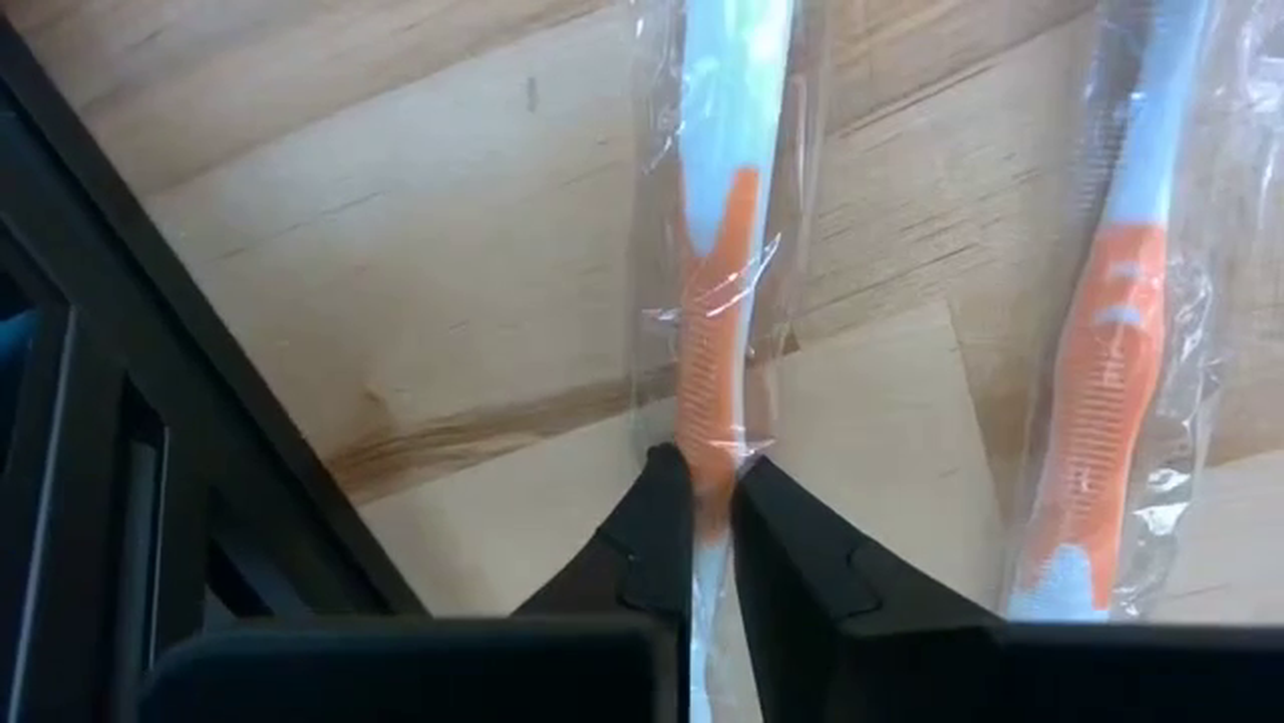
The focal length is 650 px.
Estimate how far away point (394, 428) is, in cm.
9.8
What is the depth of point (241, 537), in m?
0.09
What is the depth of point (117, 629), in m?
0.07
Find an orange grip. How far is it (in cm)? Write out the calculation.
Position in the image: (1112, 338)
Endpoints: (1055, 403), (1141, 420)
Span in pixels = sqrt((1141 - 1055)^2 + (420 - 403)^2) = 88 px
Real span ≈ 1.0 cm
Distance = focal length * real span / span in pixels = 650 * 1.0 / 88 = 7.4 cm
